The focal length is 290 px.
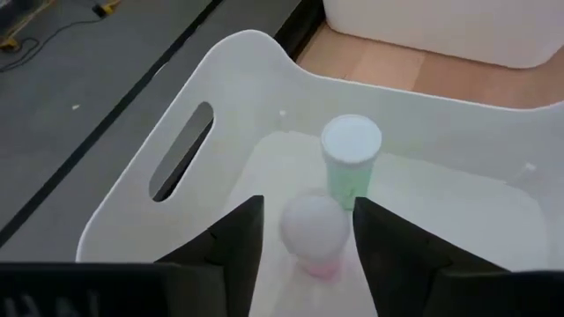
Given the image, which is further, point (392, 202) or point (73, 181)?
point (73, 181)

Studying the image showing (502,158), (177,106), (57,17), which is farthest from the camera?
(57,17)

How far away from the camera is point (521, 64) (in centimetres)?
20.7

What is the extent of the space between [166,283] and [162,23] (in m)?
2.194

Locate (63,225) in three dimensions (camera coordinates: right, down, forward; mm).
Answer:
(-930, 273, 1189)

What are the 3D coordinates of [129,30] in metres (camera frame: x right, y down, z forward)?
(-1.040, -0.875, 1.889)

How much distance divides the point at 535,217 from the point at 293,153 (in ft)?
0.472

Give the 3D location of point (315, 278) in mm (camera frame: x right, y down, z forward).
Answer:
(17, 65, 157)

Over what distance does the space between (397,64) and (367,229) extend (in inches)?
7.18

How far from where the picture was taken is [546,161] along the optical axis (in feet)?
0.462

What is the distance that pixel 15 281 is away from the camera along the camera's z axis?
0.035m

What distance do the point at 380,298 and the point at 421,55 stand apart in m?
0.211

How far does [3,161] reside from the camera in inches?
56.35

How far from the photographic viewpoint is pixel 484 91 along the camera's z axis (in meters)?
0.204

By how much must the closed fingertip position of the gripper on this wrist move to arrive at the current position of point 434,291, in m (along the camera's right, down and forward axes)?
(0.020, 0.007, -0.053)

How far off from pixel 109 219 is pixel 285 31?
20.2cm

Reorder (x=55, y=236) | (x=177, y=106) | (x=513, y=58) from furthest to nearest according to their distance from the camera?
(x=55, y=236), (x=513, y=58), (x=177, y=106)

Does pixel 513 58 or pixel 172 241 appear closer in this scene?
pixel 172 241

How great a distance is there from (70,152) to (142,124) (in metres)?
0.380

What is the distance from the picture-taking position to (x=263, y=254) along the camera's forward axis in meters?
0.168

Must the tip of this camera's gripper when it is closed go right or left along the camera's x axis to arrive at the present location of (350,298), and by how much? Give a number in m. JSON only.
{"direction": "right", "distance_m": 0.025}

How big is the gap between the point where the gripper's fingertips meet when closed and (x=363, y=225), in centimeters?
2.3

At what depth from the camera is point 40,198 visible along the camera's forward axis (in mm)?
1307

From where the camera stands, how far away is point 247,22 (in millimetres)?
1721

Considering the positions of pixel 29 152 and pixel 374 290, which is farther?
pixel 29 152

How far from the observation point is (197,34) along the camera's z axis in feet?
5.705

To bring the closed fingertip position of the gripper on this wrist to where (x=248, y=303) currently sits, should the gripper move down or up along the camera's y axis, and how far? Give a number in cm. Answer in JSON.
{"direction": "down", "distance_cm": 2.2}
